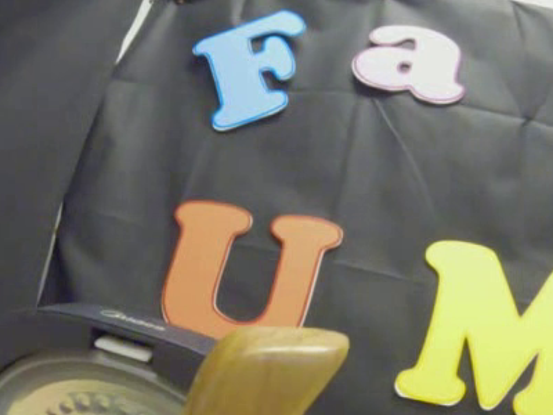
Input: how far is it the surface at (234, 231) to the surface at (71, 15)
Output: 66.4 cm.
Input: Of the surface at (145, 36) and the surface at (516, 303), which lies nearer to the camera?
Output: The surface at (516, 303).
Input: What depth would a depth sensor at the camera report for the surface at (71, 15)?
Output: 85.0 cm.
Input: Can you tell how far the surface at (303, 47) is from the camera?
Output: 95.5 cm.
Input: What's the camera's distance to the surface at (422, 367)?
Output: 64.1 cm.
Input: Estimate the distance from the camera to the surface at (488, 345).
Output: 63.1 cm.
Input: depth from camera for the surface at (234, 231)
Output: 80.3 cm.
